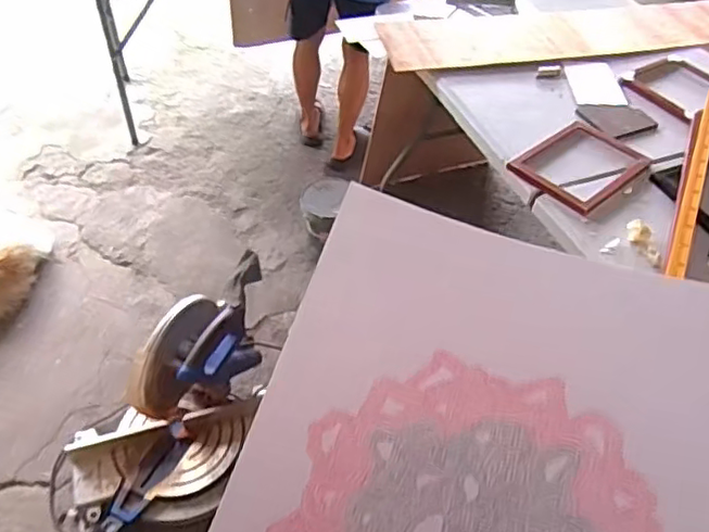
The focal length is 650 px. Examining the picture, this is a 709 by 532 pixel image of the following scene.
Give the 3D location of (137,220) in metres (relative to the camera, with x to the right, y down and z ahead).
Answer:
(-0.699, -0.145, 2.117)

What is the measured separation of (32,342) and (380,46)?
1195 millimetres

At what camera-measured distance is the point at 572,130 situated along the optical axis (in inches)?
51.97

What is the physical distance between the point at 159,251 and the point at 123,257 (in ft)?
0.351

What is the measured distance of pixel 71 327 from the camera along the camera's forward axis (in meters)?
1.785

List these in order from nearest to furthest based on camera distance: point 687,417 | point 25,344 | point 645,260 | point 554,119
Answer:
point 687,417
point 645,260
point 554,119
point 25,344

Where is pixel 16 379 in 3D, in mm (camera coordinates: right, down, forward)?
(-866, 291, 1690)

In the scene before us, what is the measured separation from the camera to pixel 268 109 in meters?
2.541

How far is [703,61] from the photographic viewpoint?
1.520 metres

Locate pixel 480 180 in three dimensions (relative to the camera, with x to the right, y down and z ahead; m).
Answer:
(0.448, -0.303, 2.319)

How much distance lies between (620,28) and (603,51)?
0.366 feet

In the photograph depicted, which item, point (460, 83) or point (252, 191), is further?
point (252, 191)

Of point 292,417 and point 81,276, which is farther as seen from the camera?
point 81,276

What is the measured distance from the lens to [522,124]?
52.96 inches

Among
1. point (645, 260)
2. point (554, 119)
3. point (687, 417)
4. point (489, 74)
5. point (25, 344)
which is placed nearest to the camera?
point (687, 417)

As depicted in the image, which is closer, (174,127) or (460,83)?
(460,83)

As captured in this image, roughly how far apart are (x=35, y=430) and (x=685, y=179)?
1.555 meters

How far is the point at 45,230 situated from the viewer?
206.7 cm

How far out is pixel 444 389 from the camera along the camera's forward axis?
20.58 inches

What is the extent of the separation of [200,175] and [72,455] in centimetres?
108.3

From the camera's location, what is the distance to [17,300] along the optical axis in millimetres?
1862

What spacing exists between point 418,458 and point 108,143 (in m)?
2.186

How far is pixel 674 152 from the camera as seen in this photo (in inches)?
50.52
